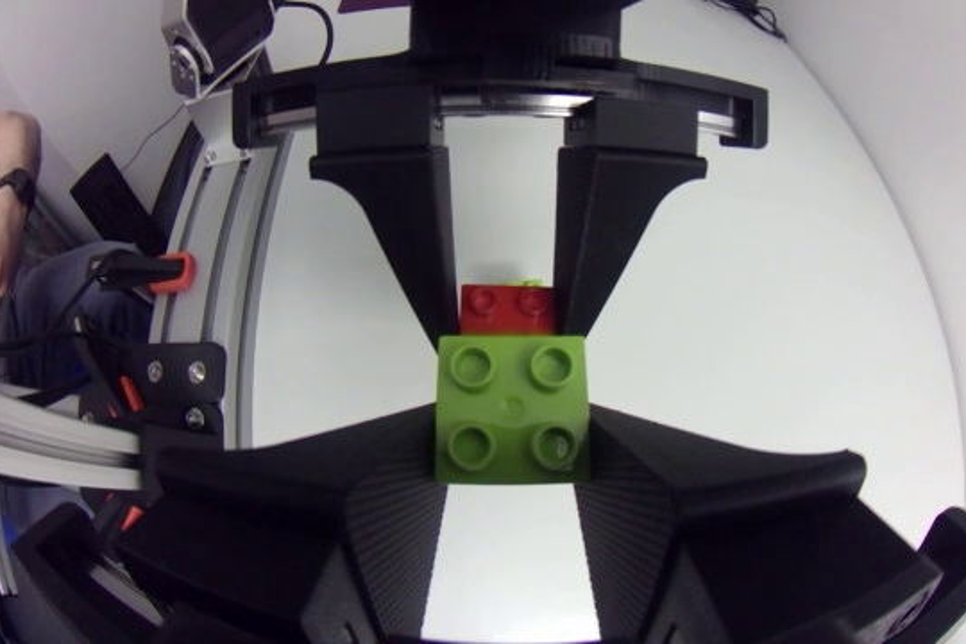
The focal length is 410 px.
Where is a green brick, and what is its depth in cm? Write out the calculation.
Location: (510, 410)
Endpoints: (435, 408), (589, 408)
Span in the image = 589 - 435 = 154 px
Physical span ≈ 3.2 cm
Distance from the camera = focal length × physical span / span in the image = 410 × 3.2 / 154 = 8.5 cm
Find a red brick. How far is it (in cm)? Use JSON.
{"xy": [507, 305], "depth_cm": 13.3}
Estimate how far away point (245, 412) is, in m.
0.22
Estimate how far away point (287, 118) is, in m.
0.10
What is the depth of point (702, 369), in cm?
28.9
